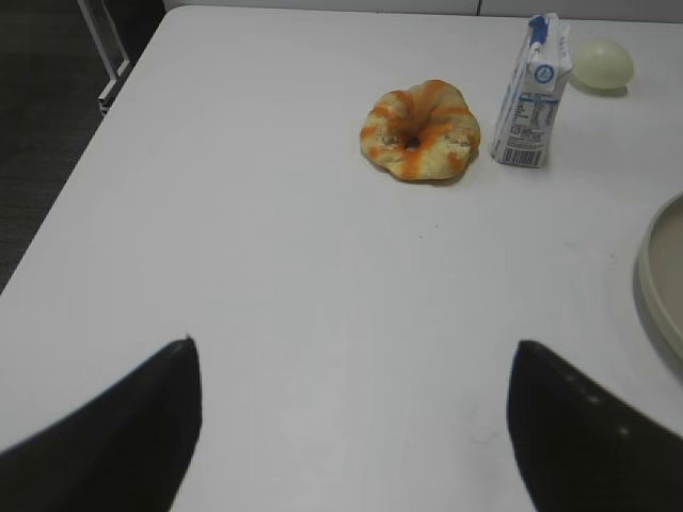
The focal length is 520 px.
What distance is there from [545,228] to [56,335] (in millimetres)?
395

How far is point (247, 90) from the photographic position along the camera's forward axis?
0.564 m

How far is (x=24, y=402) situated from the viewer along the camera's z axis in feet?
1.114

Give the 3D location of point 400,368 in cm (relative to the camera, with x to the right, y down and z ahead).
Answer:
(3.9, 9.0, 36.9)

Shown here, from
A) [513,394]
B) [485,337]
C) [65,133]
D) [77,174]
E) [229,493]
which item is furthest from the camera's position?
[65,133]

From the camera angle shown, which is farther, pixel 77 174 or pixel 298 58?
pixel 298 58

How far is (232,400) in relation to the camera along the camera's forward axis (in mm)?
348

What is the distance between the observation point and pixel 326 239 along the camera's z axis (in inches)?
17.27

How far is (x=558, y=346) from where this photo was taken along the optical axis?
15.19 inches

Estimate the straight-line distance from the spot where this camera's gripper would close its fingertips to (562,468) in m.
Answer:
0.046

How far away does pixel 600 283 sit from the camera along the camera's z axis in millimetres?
423

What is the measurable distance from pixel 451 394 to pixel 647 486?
0.302 meters

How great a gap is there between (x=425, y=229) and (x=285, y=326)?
5.89 inches

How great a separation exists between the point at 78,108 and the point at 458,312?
63.41 inches

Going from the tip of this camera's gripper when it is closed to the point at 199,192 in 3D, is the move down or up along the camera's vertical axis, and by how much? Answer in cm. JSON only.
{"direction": "up", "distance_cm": 7.6}

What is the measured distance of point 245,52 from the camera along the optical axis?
2.003 ft

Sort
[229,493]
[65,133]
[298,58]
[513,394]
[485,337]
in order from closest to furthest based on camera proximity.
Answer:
[513,394] → [229,493] → [485,337] → [298,58] → [65,133]

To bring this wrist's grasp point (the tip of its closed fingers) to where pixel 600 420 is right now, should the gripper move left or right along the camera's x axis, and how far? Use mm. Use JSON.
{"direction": "right", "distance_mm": 38}

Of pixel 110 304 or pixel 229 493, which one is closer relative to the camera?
pixel 229 493

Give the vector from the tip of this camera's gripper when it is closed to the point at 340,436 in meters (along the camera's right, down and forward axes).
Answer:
(-0.005, 0.093, 0.217)

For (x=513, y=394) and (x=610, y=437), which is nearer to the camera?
(x=610, y=437)

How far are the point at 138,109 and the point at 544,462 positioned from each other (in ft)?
1.735

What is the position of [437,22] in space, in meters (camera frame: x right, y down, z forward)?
(0.119, -0.281, 0.677)

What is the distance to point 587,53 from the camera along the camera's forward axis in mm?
554

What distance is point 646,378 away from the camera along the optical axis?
0.373m

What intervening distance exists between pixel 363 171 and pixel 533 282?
0.594 feet

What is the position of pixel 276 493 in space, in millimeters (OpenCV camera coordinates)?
(-40, 150, 314)
